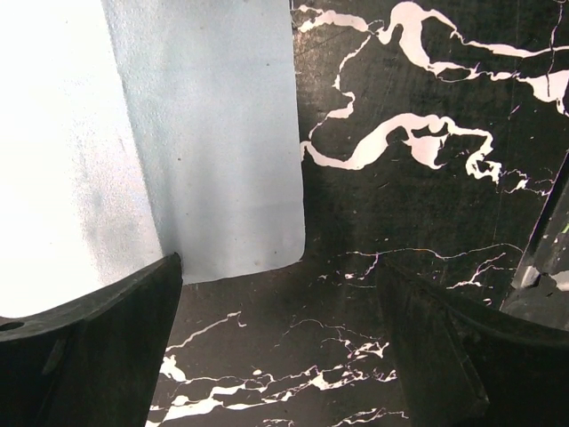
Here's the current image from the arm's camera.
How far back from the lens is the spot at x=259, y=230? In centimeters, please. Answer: It's about 15cm away.
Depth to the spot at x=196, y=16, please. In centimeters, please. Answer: 11cm.
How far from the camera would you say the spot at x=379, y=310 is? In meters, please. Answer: I'd say 0.19m.
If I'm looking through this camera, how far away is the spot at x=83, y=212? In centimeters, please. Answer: Roughly 13cm.
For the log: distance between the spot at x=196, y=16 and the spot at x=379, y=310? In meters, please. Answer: The distance is about 0.16m.
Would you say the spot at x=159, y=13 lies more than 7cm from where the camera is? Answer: yes
